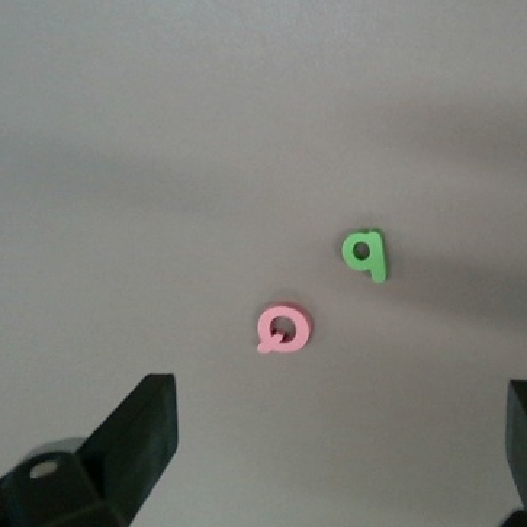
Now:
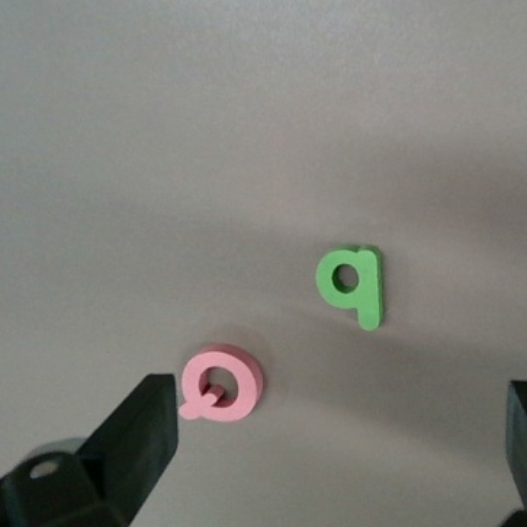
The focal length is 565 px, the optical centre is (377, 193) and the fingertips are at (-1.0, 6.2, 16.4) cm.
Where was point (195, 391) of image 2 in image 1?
[267, 333]
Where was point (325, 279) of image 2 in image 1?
[348, 252]
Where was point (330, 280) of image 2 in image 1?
[351, 253]
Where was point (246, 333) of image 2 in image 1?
[296, 292]
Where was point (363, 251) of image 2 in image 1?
[372, 233]
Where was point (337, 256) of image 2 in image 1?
[354, 237]
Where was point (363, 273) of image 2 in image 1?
[373, 247]
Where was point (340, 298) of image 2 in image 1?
[358, 264]
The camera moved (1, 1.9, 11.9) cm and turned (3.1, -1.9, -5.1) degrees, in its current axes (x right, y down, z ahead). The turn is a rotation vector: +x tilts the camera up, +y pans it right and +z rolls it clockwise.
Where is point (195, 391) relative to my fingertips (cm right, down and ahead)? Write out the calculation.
In image 1: (267, 333)
Lens distortion: small
Corrected for the turn = (267, 333) rotated by (-3.1, 1.9, 5.1) degrees = (271, 355)
Shift in x = 271 - 195 = 76 px
Pixels from centre = 271 - 377 = -106 px
Depth = (focal length · move right - pixels from centre · move ahead) / shift = (565 · 1 - (-106) · 11.9) / 76 = (565 - (-1261.4)) / 76 = 1826.4 / 76 = 24.0 cm
Right of the camera = (x - centre x) · depth / focal length = (195 - 377) · 24.0 / 565 = -7.7 cm
Down from the camera = (y - centre y) · depth / focal length = (391 - 193) · 24.0 / 565 = 8.4 cm
Offset = (right, down, depth) - fingertips = (-7.7, 8.4, 24.0) - (-1.0, 6.2, 16.4) = (-6.7, 2.2, 7.6) cm
Would the fingertips close on that exact spot? no
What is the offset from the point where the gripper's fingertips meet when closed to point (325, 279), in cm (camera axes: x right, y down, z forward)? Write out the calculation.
In image 1: (348, 252)
Lens distortion: small
Corrected for the turn = (348, 252) rotated by (-3.1, 1.9, 5.1) degrees = (360, 281)
Shift in x = 360 - 325 = 35 px
Pixels from centre = 360 - 377 = -17 px
Depth = (focal length · move right - pixels from centre · move ahead) / shift = (565 · 1 - (-17) · 11.9) / 35 = (565 - (-202.3)) / 35 = 767.3 / 35 = 21.9 cm
Right of the camera = (x - centre x) · depth / focal length = (325 - 377) · 21.9 / 565 = -2.0 cm
Down from the camera = (y - centre y) · depth / focal length = (279 - 193) · 21.9 / 565 = 3.3 cm
Offset = (right, down, depth) - fingertips = (-2.0, 3.3, 21.9) - (-1.0, 6.2, 16.4) = (-1.0, -2.9, 5.5) cm
Would the fingertips close on that exact spot? no
